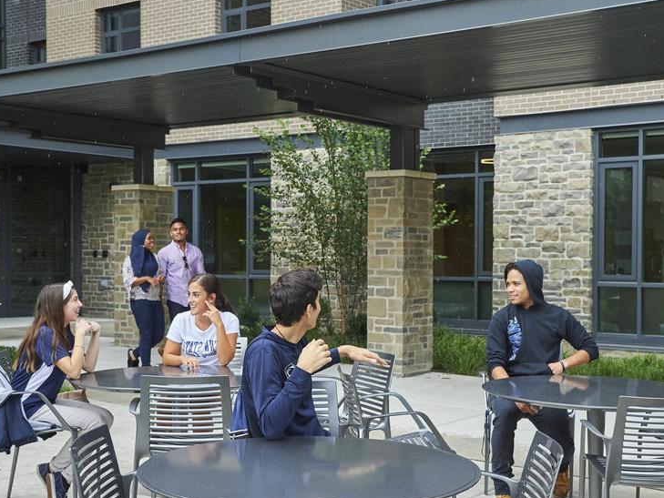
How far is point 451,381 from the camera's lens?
1139cm

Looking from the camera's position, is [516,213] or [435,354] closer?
[435,354]

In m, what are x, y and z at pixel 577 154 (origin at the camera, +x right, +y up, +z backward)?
(3.72, 1.44, -14.34)

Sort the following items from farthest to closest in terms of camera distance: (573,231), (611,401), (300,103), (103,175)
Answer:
(103,175) → (573,231) → (300,103) → (611,401)

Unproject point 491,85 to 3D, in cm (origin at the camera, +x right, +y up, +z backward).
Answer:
(187, 192, -1107)

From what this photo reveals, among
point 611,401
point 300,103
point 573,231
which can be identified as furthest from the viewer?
point 573,231

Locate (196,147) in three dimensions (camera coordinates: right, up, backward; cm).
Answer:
(-281, 211, -1953)

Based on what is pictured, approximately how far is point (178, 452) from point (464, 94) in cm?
828

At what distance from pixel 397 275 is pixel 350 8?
23.5 ft

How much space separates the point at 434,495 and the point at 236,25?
16716 mm

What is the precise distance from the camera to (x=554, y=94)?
14.6 meters

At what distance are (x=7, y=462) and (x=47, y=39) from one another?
1682cm

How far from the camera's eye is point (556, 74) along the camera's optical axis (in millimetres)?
10402

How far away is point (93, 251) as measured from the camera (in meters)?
22.3

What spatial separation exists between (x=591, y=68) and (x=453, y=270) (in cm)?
703

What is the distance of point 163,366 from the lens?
676cm

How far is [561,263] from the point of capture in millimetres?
14420

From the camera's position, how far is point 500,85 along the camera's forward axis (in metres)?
11.1

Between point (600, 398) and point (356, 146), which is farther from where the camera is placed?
point (356, 146)

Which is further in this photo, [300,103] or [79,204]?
[79,204]

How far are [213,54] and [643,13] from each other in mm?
4424

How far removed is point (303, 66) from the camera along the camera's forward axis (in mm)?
10039

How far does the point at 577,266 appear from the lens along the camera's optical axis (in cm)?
1429
